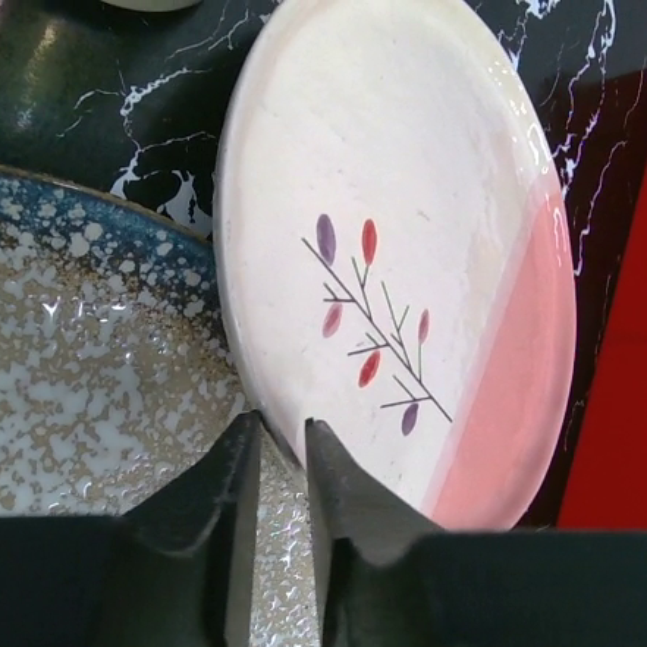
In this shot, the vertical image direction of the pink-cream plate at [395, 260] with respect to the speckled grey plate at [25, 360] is up.
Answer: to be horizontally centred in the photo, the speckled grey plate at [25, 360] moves right.
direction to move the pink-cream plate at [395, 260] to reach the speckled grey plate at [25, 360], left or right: left
